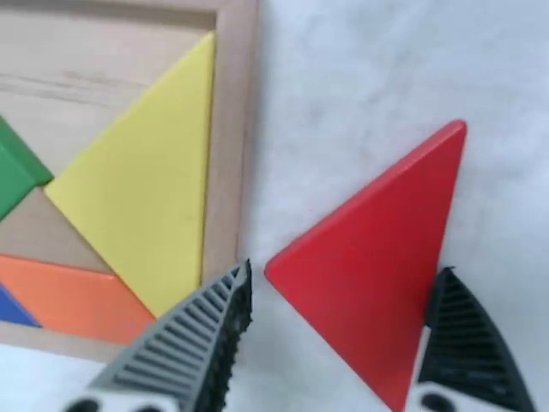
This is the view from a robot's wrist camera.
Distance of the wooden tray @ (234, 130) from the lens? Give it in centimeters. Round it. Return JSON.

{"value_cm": 11}

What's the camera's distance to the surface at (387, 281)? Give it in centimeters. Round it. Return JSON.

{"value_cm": 12}

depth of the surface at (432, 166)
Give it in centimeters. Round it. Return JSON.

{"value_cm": 11}

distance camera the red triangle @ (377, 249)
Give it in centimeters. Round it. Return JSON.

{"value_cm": 12}

